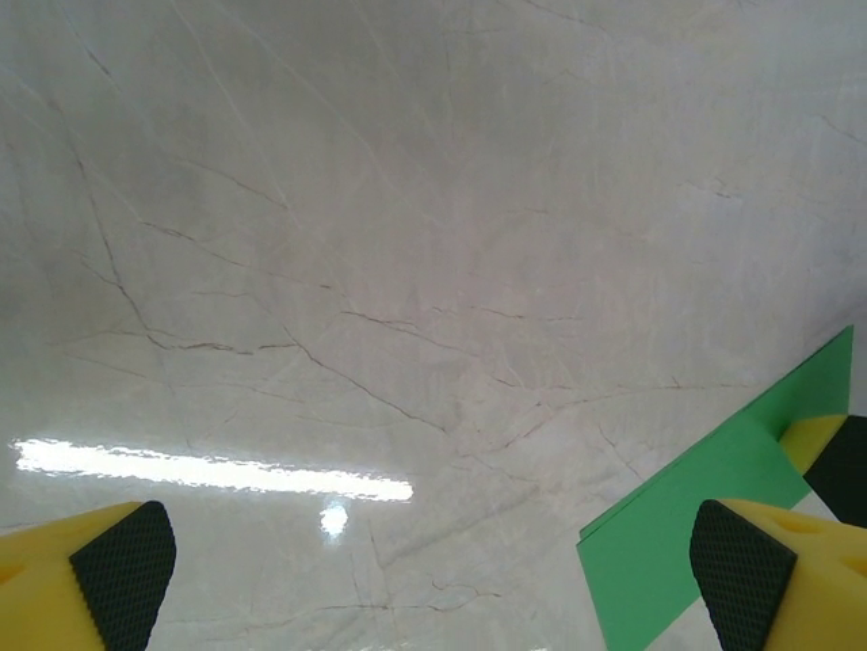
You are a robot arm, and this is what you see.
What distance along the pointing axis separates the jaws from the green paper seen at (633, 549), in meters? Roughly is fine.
0.11 meters
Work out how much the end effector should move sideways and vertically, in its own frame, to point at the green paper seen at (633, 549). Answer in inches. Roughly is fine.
4 inches to the right, 5 inches down
